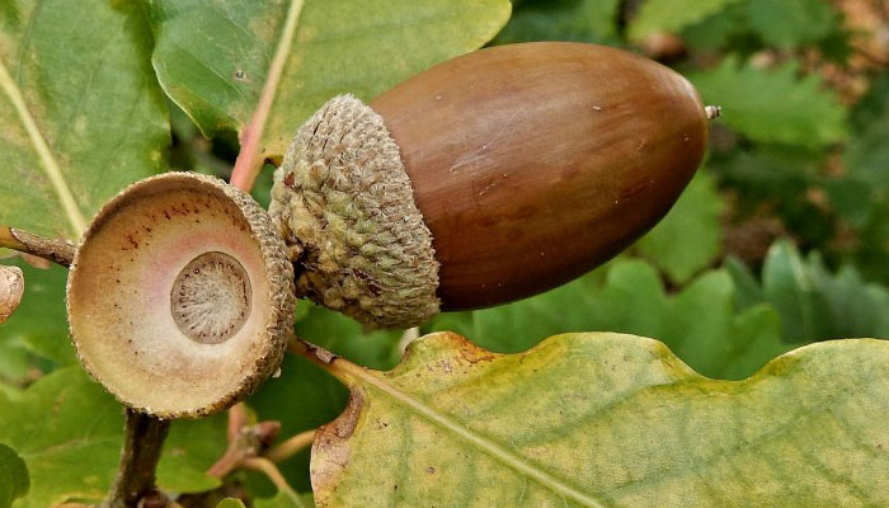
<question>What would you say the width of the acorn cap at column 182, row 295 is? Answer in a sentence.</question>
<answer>It's about 1.7cm across.</answer>
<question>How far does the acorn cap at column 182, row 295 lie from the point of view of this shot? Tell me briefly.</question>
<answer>Maybe 10.5cm.</answer>
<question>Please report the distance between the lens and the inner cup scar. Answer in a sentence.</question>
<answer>The depth is 10.5cm.</answer>
